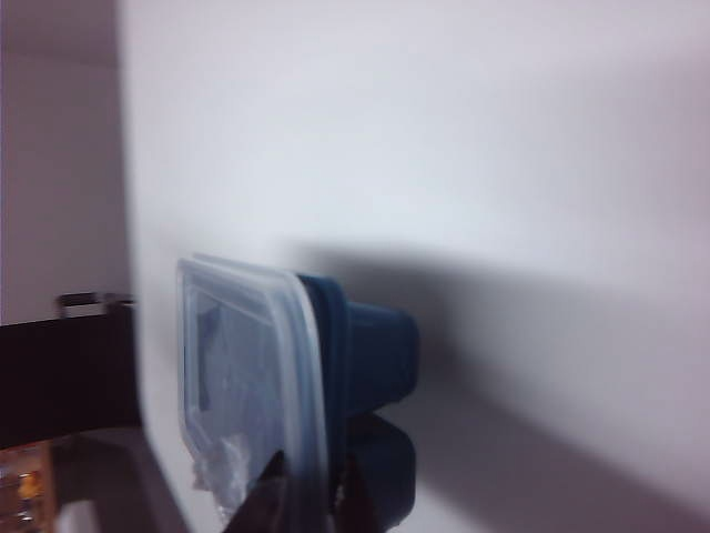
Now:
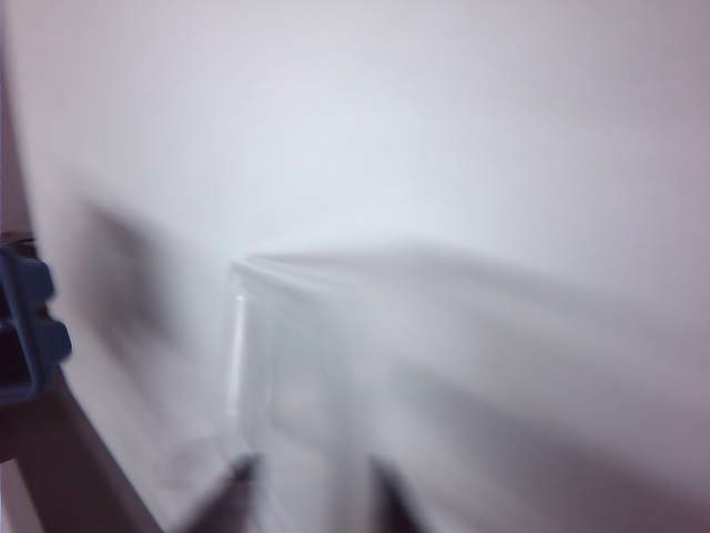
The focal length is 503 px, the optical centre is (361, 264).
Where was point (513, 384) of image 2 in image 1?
[580, 418]
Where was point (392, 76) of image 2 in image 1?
[471, 120]
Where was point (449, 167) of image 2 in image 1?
[522, 199]
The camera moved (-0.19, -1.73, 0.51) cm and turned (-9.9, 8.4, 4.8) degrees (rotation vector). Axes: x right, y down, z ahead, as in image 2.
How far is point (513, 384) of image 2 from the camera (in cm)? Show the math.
In image 1: (580, 418)
Lens distortion: small
Corrected for the turn = (580, 418) rotated by (9.9, -8.4, -4.8) degrees = (499, 307)
Shift in y = 307 - 384 = -77 px
Pixels from centre = 307 - 264 = 43 px
Depth = (focal length * move down - pixels from centre * move ahead) / shift = (503 * (-1.73) - 43 * 0.51) / (-77) = (-870.19 - 21.93) / (-77) = -892.12 / (-77) = 11.6 cm
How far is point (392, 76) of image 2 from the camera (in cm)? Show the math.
In image 1: (471, 120)
Lens distortion: small
Corrected for the turn = (471, 120) rotated by (9.9, -8.4, -4.8) degrees = (384, 18)
Shift in y = 18 - 76 = -58 px
Pixels from centre = 18 - 264 = -246 px
Depth = (focal length * move down - pixels from centre * move ahead) / shift = (503 * (-1.73) - (-246) * 0.51) / (-58) = (-870.19 - (-125.46)) / (-58) = -744.73 / (-58) = 12.8 cm
